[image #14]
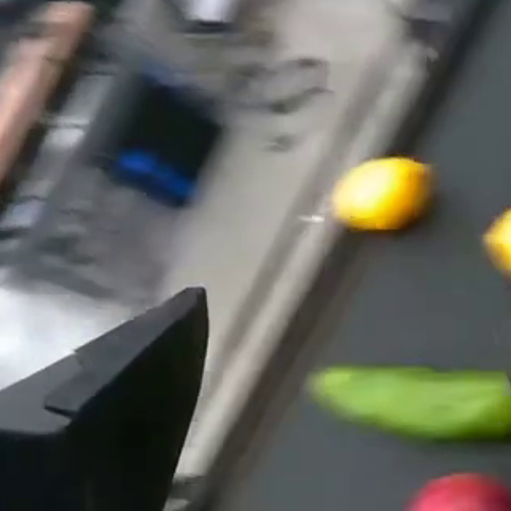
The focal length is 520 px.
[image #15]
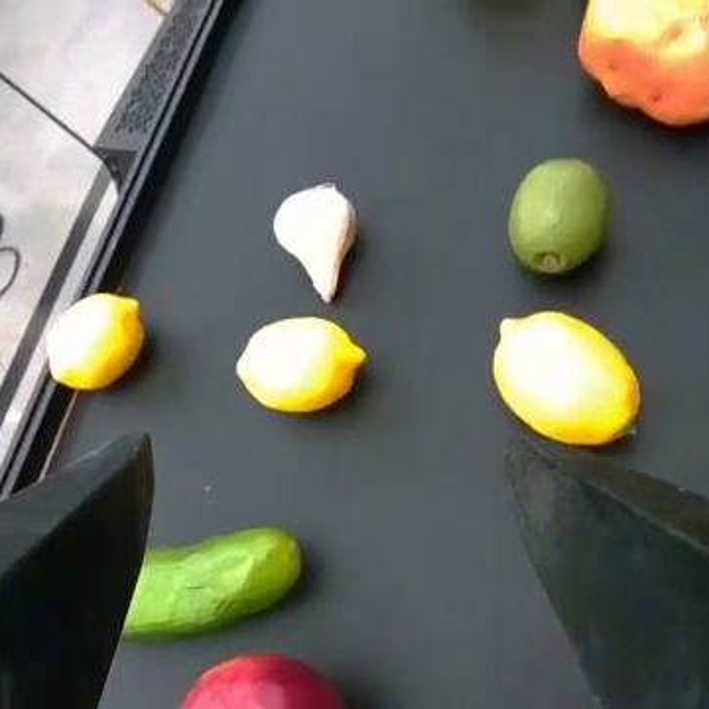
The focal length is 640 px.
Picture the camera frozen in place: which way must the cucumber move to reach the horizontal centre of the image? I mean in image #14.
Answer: Left.
